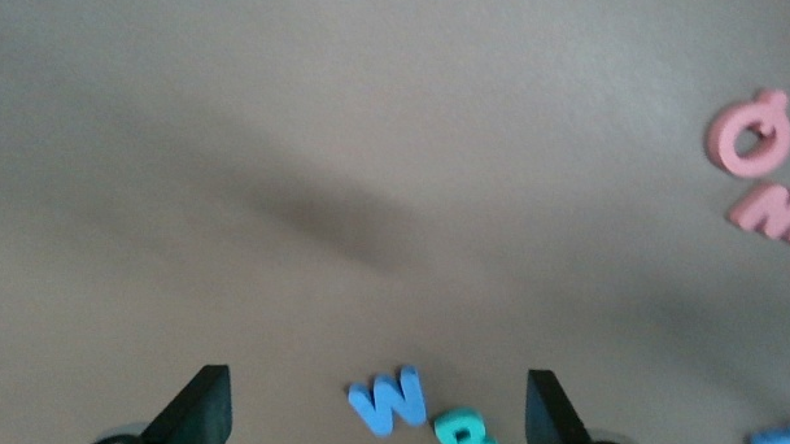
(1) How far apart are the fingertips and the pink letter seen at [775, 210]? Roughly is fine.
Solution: My estimate: 8 inches.
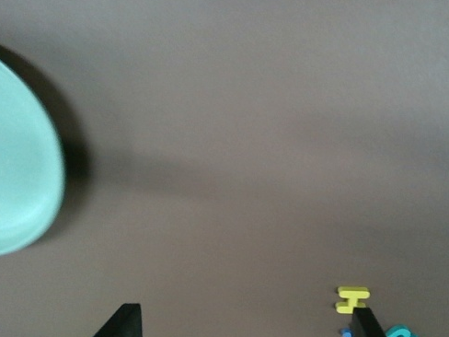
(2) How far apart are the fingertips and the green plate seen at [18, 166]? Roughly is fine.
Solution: My estimate: 11 inches.
